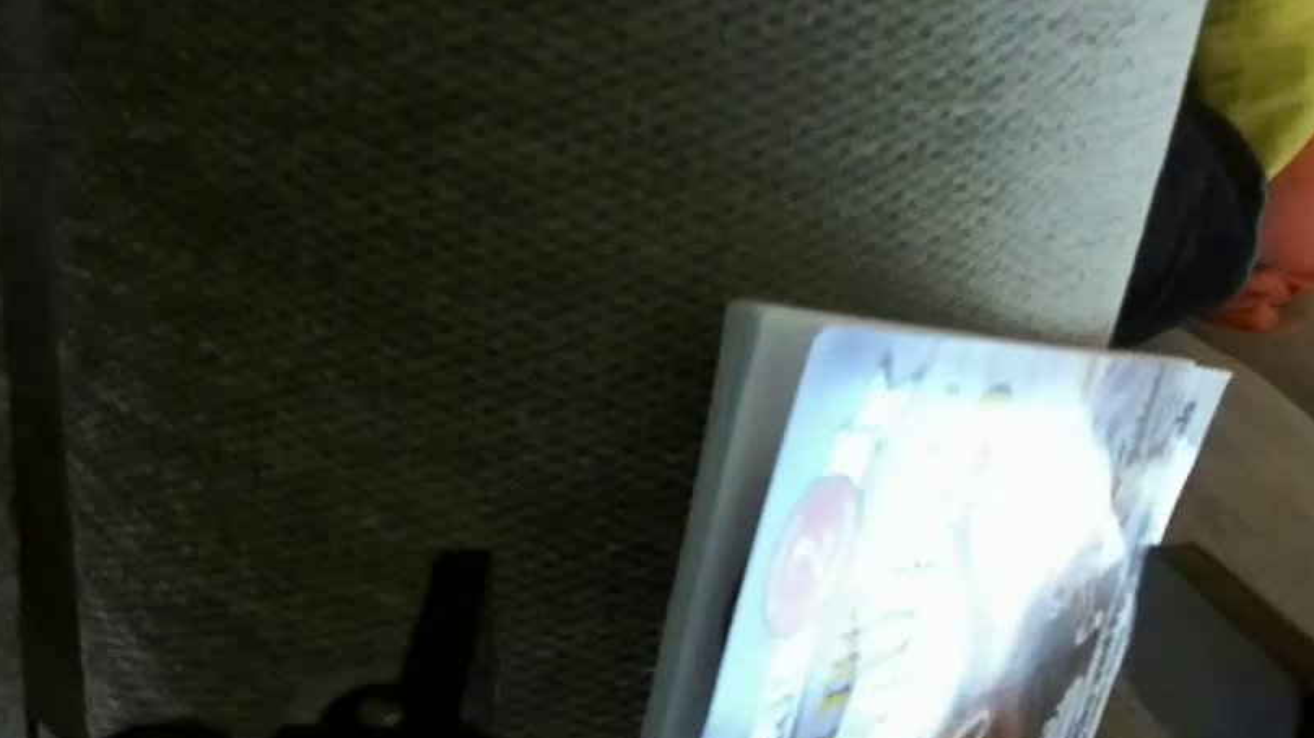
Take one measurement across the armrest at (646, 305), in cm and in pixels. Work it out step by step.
Actual size ~ 21.5 cm
Endpoints: (5, 305), (1116, 305)
Size in the image = 1116 - 5 = 1111 px
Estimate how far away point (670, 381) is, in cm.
17.3
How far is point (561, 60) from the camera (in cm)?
15.5
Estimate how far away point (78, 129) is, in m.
0.190
